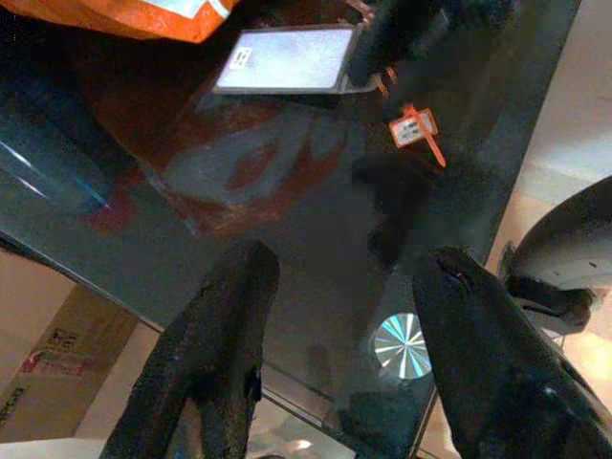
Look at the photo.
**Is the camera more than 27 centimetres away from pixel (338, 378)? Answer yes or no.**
No.

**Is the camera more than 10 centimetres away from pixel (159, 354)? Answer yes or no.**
No.

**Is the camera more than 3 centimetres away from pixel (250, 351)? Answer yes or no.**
Yes.

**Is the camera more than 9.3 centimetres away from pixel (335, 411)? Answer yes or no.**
Yes.

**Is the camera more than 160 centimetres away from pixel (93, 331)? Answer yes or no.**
No.

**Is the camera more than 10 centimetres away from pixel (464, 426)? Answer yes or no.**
No.

